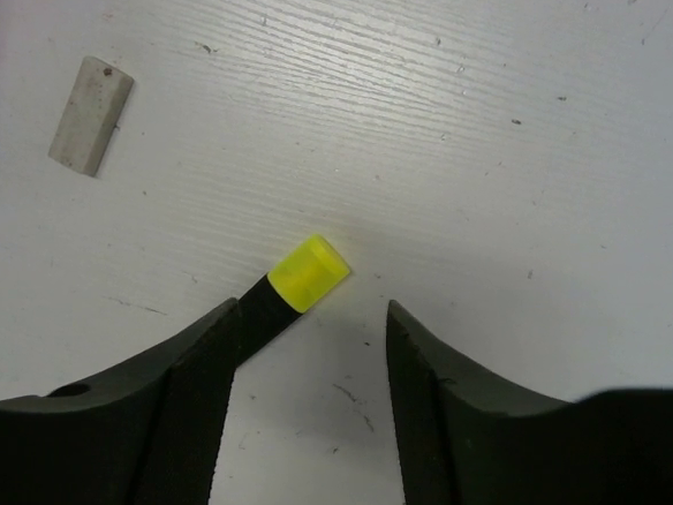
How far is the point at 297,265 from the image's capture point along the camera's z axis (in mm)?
222

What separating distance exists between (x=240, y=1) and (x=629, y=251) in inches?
8.71

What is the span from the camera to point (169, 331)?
0.25 m

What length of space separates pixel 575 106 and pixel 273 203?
14.9cm

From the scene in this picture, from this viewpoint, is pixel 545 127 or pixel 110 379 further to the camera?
pixel 545 127

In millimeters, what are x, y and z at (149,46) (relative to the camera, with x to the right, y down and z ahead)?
(-92, -101, 219)

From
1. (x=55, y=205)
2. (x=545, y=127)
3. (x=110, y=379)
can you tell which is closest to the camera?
(x=110, y=379)

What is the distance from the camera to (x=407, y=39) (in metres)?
0.21

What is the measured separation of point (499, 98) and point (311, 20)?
9.5 cm

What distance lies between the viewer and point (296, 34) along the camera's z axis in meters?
0.21

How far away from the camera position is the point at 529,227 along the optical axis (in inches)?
8.66

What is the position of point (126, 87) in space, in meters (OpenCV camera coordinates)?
(-0.103, -0.081, 0.220)

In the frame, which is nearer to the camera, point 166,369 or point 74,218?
point 166,369

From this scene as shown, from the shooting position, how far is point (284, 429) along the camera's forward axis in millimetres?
252

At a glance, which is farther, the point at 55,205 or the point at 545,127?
the point at 55,205

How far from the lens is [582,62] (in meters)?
0.20

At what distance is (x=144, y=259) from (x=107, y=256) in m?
0.02

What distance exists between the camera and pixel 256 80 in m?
0.22

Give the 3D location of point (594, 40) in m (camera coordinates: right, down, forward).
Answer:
(0.115, -0.094, 0.202)

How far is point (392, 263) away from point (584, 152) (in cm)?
10.4

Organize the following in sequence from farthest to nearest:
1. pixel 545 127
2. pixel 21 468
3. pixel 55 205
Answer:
pixel 55 205
pixel 545 127
pixel 21 468

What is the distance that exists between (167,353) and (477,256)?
6.55 inches

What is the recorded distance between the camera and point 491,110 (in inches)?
8.32
